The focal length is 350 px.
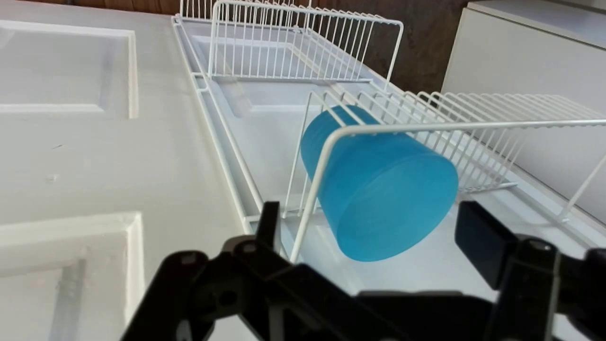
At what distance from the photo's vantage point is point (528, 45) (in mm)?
941

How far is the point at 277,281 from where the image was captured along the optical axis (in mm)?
92

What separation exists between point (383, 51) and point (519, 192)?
0.808 m

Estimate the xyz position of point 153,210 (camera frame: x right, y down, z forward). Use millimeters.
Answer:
(-118, 30, 271)

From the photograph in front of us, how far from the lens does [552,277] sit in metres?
0.093

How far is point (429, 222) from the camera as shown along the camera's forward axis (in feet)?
0.689

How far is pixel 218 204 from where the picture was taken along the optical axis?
0.948ft

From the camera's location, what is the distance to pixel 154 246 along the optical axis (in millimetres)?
242

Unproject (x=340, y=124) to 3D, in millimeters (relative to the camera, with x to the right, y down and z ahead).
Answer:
(20, -27, 193)

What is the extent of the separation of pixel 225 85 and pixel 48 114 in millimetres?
224

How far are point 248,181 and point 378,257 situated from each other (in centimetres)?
13.5

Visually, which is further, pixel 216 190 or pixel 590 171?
pixel 590 171

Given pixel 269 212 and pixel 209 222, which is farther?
pixel 209 222

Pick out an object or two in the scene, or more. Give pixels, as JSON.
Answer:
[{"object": "wire basket", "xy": [473, 126]}]

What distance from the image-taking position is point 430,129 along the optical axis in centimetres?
19.3

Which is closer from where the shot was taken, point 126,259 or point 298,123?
point 126,259

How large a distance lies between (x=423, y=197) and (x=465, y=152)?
294mm

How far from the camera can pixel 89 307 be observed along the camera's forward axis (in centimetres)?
20.5
